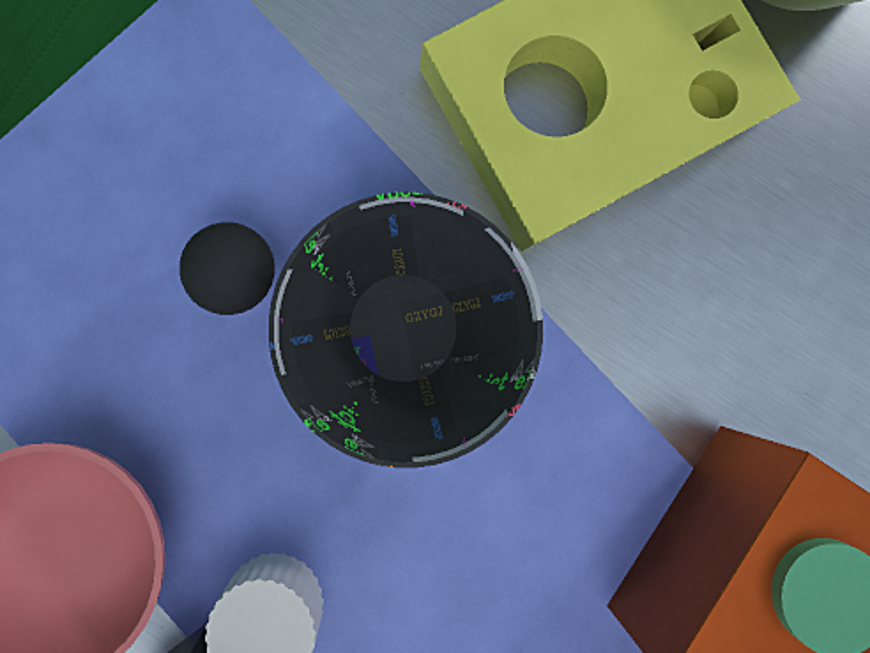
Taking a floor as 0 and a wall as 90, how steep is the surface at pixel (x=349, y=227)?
approximately 63°
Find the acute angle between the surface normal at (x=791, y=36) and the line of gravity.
approximately 0°
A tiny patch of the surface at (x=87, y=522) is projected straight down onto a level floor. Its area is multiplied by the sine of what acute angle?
approximately 90°
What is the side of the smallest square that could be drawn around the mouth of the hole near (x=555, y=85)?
approximately 2 inches
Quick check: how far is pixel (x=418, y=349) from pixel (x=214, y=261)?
approximately 4 inches
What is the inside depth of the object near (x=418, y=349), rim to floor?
approximately 2 inches
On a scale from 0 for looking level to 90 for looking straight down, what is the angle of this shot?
approximately 86°
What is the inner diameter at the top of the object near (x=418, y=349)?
approximately 4 inches
